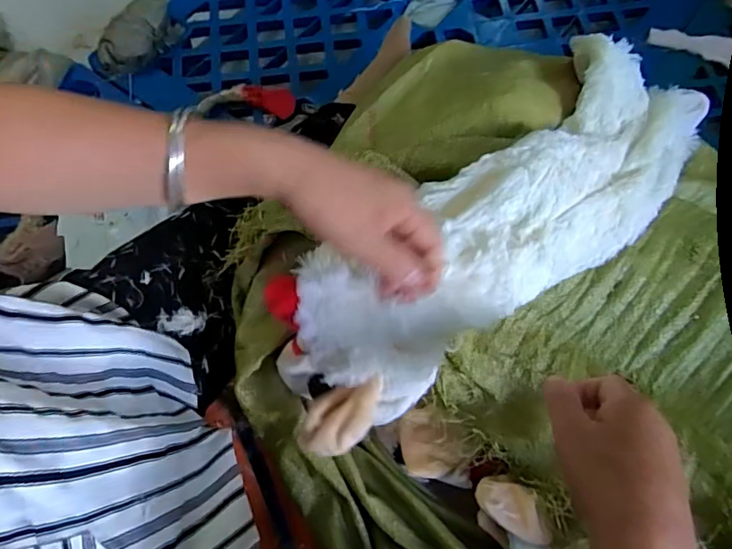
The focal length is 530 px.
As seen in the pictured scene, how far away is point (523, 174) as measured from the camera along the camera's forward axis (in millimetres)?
447

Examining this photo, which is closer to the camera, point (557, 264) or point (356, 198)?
point (356, 198)

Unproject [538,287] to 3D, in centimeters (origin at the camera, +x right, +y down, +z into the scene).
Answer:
(15.0, 1.1, 46.4)

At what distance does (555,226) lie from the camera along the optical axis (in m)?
0.45

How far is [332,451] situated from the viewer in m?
0.47

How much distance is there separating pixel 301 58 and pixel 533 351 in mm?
914

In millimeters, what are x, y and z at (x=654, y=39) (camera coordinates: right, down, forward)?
(635, -517, 1169)

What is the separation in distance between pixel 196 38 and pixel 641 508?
4.050 ft

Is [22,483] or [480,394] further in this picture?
[480,394]

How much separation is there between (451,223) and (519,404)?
0.20 metres

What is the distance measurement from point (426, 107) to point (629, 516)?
414mm

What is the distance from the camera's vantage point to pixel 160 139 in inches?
13.51

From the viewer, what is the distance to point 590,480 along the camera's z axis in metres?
0.29

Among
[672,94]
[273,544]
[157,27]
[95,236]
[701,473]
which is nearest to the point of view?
[701,473]

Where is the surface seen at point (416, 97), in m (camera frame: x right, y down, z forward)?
(0.054, -0.190, 0.570)

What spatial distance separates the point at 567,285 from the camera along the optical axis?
1.745 ft

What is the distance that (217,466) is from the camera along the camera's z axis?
1.546ft

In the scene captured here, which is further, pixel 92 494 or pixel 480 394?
pixel 480 394

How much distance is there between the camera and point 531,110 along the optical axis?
1.713 feet

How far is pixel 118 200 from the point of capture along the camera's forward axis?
0.36 m

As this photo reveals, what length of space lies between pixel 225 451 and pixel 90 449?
0.16 metres

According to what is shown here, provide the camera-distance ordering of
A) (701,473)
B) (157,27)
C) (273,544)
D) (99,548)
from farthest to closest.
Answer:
(157,27) → (273,544) → (701,473) → (99,548)

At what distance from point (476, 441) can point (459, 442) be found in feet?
0.05
